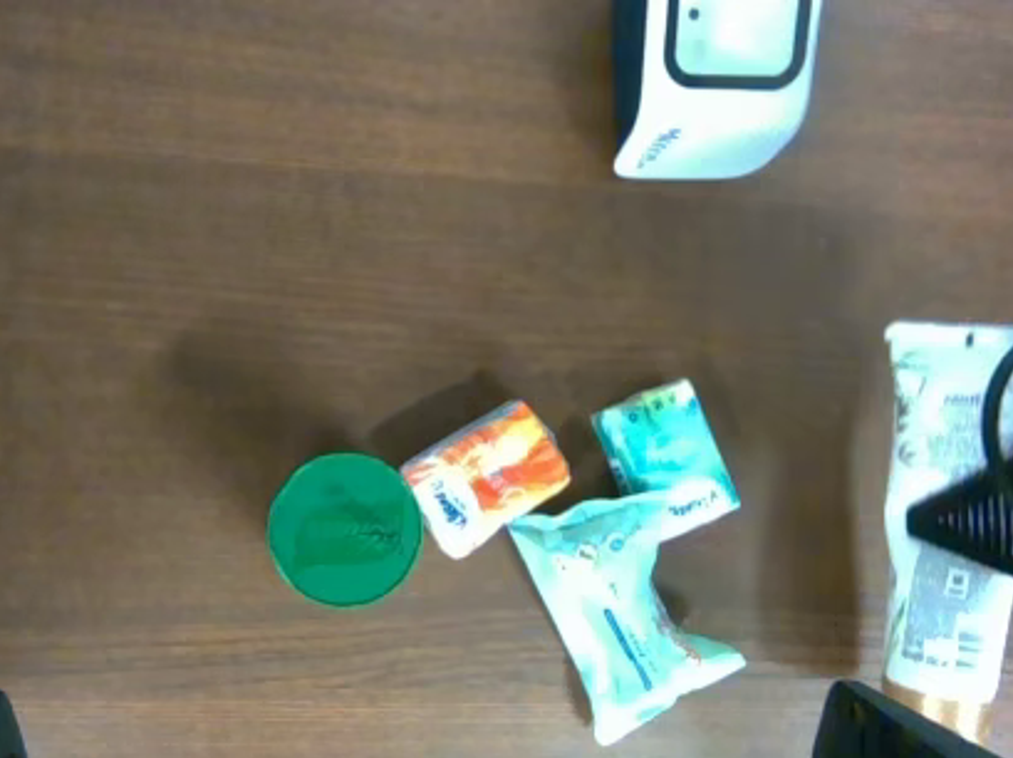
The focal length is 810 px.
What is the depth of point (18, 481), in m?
0.402
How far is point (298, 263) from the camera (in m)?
0.426
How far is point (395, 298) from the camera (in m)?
0.432
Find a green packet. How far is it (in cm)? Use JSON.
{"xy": [657, 442], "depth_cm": 41.7}
